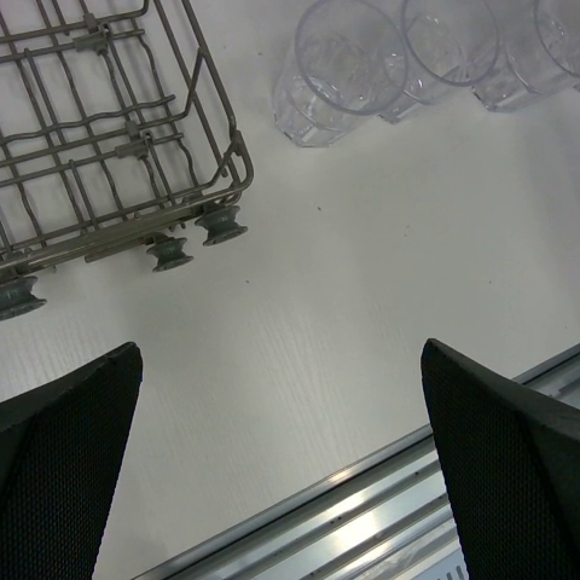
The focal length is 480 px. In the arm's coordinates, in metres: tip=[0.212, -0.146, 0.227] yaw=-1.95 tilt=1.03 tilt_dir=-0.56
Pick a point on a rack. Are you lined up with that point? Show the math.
Rack: at (62, 133)
Spot straight below the gripper: (197, 350)
Error right in the image ≈ -0.100 m
Error up in the image ≈ 0.151 m
Image right, in the arm's axes = (cos(yaw), sin(yaw)) = (cos(-1.95), sin(-1.95)) = (-0.370, -0.929)
Image up, in the arm's axes = (-sin(yaw), cos(yaw)) = (0.929, -0.370)
Move = error right · image right + error up · image up = -0.100 · (-0.370, -0.929) + 0.151 · (0.929, -0.370) = (0.177, 0.037) m
Goal = tip + move = (0.212, -0.146) + (0.177, 0.037) = (0.389, -0.109) m
Distance to move = √(0.177² + 0.037²) = 0.181 m
Lined up (within 0.02 m)? 0.181 ≥ 0.02, so no
